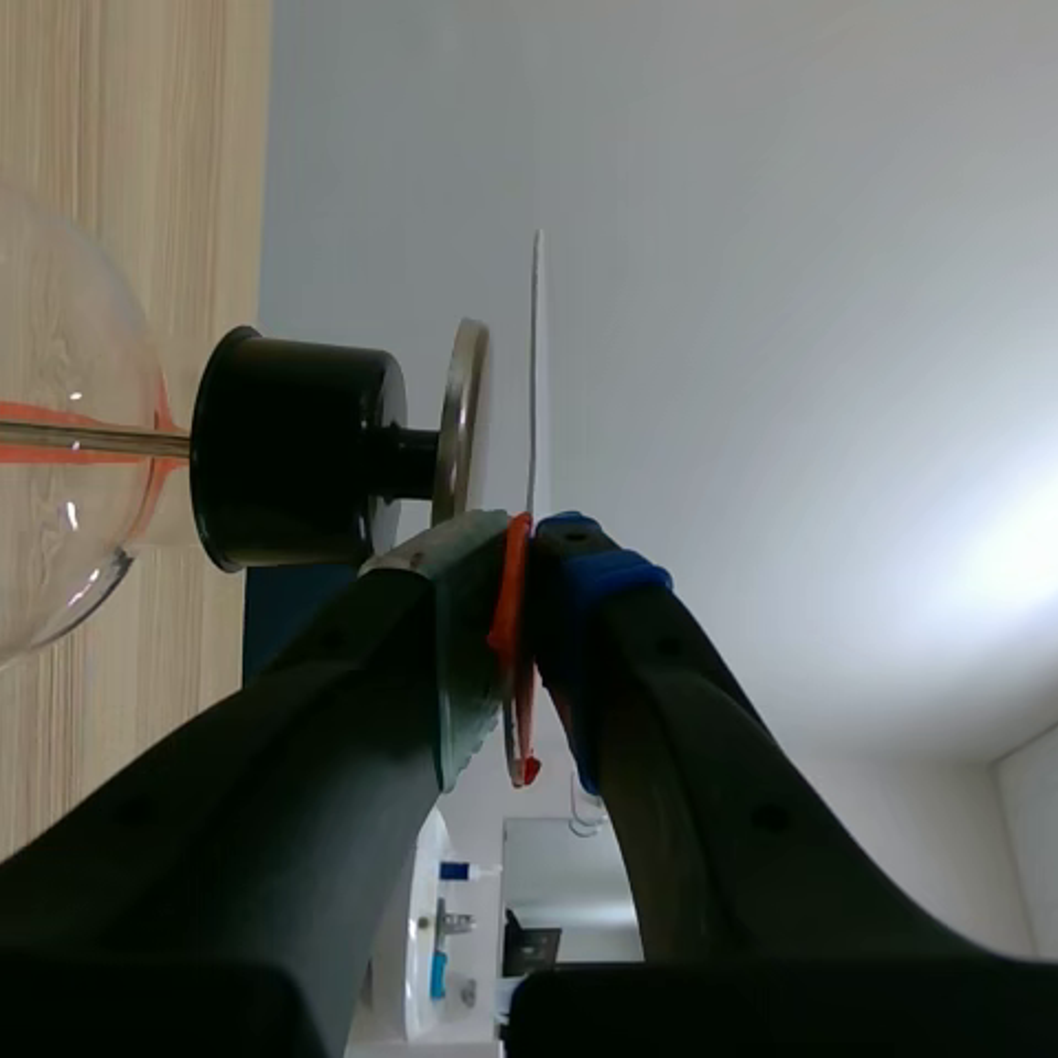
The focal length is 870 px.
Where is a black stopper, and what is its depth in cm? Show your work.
Pixel: (289, 450)
Edges: (337, 347), (345, 563)
Apparent span = √((345 − 337)² + (563 − 347)²) = 216 px
Physical span ≈ 3.3 cm
Distance = focal length × physical span / apparent span = 870 × 3.3 / 216 = 13.3 cm
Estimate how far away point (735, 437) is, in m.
1.44
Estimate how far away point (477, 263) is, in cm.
113.4
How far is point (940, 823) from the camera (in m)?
2.67
